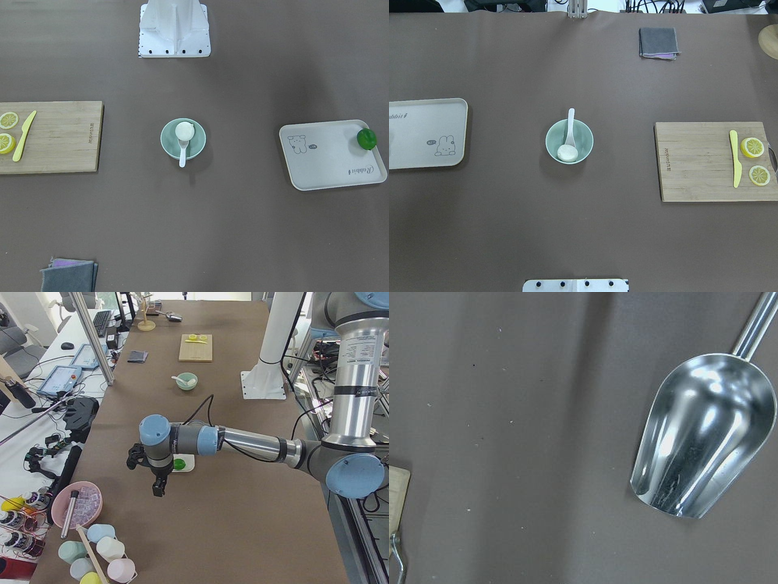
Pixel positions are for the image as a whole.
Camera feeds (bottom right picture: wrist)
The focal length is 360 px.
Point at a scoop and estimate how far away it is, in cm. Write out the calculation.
Location: (704, 435)
Edges: (698, 356), (776, 416)
Size in the image = sqrt((776 - 698)^2 + (416 - 356)^2) = 98 px
Physical size ≈ 8.2 cm
Distance = focal length * physical size / size in the image = 360 * 8.2 / 98 = 30.1 cm
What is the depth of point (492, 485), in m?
0.354
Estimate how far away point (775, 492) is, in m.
0.334
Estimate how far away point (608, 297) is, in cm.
35.2
